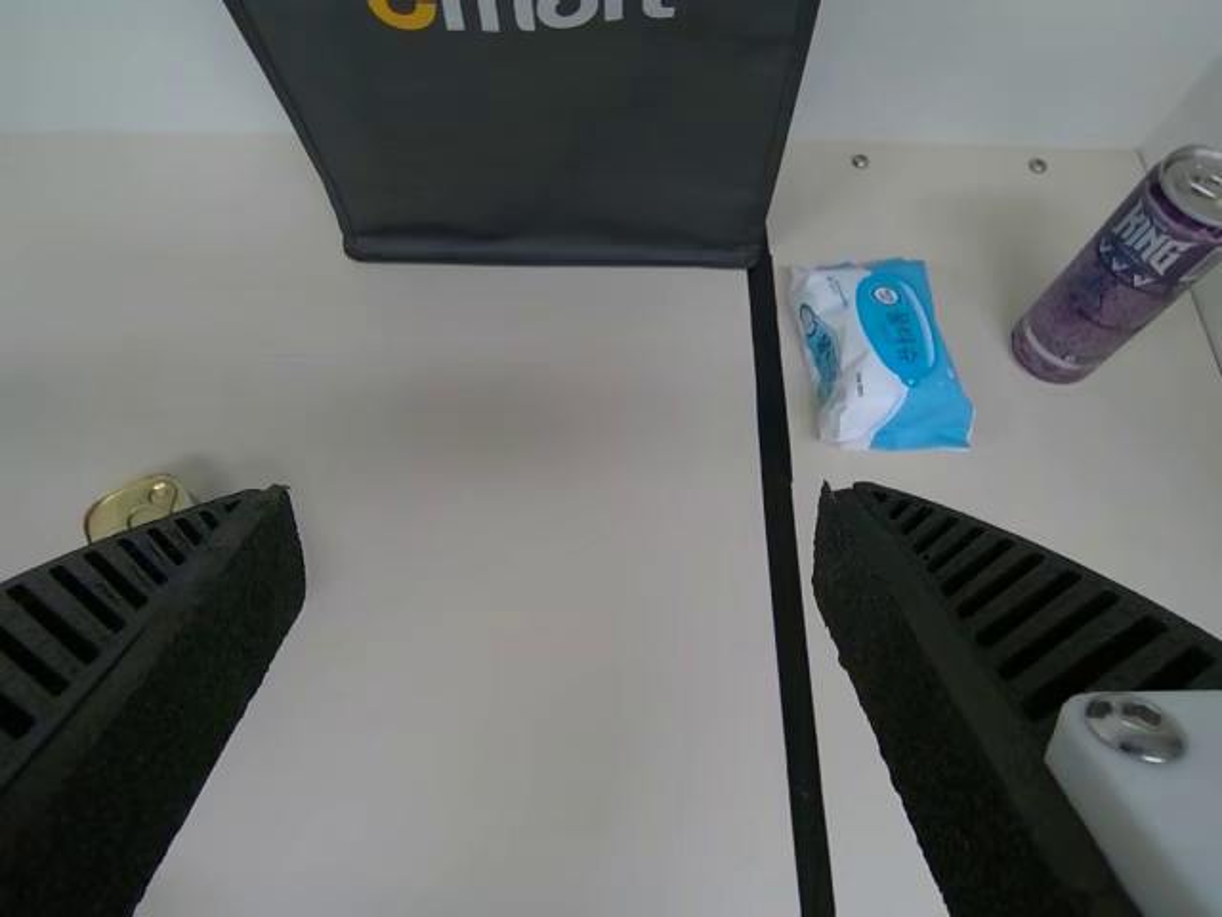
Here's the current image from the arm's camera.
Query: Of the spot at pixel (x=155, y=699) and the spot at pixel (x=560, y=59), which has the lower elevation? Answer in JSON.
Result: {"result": "spot at pixel (x=560, y=59)"}
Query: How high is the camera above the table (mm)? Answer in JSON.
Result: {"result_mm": 430}
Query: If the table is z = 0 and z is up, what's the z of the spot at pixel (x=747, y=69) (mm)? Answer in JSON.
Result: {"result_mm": 156}
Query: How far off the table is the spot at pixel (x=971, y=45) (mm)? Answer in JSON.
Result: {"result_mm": 83}
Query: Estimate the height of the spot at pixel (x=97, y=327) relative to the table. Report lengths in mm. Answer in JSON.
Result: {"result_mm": 0}
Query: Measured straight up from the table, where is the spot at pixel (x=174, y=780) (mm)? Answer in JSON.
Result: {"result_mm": 343}
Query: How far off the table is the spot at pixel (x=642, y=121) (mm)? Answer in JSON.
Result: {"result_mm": 119}
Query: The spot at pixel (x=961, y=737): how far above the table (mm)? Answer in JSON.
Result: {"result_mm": 356}
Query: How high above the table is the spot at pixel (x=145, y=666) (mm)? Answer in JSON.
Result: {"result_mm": 353}
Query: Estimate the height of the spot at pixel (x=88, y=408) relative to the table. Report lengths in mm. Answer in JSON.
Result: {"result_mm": 0}
